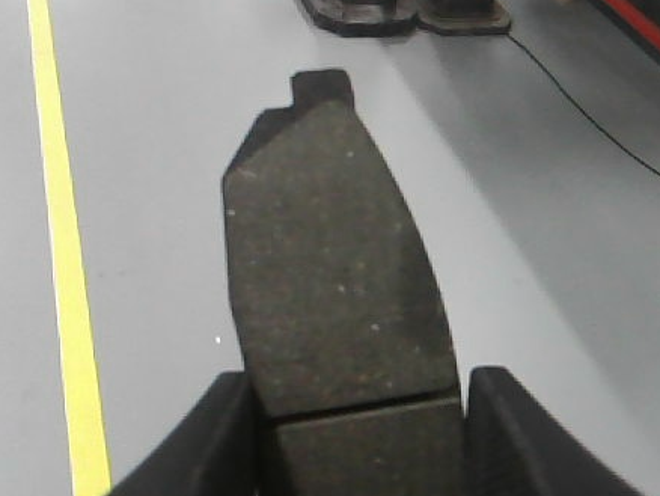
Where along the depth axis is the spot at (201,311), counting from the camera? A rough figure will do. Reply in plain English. Roughly 1.5 m from the viewpoint.
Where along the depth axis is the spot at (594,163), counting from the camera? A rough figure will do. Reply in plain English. Roughly 2.1 m from the viewpoint.
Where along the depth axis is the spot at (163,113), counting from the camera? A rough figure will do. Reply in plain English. Roughly 2.0 m from the viewpoint.
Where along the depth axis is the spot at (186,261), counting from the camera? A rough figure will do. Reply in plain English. Roughly 1.6 m from the viewpoint.
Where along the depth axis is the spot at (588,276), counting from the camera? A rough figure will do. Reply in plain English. Roughly 1.8 m from the viewpoint.
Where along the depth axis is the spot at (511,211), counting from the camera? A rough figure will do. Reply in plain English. Roughly 1.9 m from the viewpoint.
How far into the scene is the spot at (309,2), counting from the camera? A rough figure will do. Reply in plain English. Depth: 2.4 m.
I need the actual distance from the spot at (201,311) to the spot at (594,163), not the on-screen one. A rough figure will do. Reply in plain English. They're about 1.2 m apart.
